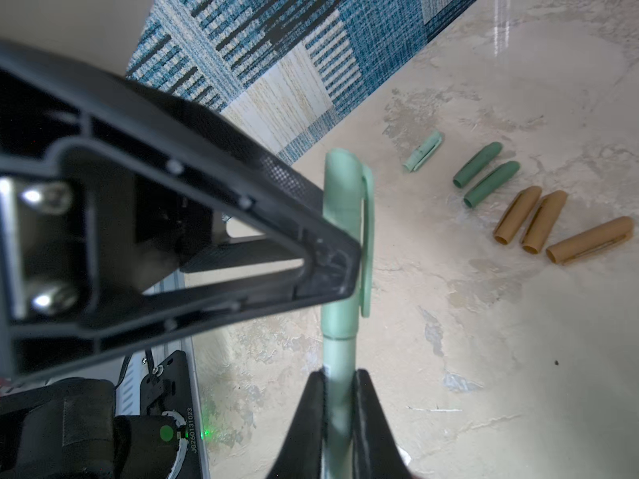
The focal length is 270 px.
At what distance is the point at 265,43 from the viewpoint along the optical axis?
0.393 meters

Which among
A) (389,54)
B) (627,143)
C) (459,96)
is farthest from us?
(389,54)

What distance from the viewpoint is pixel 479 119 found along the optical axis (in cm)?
30.5

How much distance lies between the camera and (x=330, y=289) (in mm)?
72

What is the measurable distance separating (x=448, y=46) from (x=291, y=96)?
0.253m

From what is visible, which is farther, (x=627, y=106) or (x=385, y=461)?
(x=627, y=106)

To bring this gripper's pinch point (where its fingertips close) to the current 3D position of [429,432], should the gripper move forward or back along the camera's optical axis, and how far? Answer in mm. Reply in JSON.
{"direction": "forward", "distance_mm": 109}

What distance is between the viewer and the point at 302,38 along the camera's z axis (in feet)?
1.337

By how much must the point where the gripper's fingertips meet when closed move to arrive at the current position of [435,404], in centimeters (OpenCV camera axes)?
(8.7, 7.3, 11.5)

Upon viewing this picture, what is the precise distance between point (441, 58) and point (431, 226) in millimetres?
269

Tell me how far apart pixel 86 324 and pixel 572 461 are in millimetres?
258

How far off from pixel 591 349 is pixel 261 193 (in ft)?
0.810

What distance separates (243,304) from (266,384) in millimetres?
257

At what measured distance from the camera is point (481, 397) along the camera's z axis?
19.6cm

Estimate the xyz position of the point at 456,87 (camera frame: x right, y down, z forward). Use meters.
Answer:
(0.184, -0.191, 0.346)

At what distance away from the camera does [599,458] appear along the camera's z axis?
0.509 feet

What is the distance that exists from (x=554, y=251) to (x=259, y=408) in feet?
0.995

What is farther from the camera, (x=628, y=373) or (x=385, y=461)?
(x=628, y=373)

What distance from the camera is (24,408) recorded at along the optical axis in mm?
221

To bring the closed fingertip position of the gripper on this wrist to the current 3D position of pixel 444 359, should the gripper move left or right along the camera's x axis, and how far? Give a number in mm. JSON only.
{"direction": "right", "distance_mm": 98}

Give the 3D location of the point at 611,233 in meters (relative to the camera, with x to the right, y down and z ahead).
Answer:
(0.222, -0.005, 0.190)

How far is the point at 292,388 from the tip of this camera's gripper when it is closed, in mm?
204

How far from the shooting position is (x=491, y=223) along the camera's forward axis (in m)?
0.247

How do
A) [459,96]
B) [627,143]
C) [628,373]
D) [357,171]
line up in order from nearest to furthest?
[357,171] → [628,373] → [627,143] → [459,96]

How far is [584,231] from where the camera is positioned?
7.91 inches

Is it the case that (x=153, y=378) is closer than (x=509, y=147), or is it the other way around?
(x=509, y=147)

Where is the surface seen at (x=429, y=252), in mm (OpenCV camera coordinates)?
(112, 12, 266)
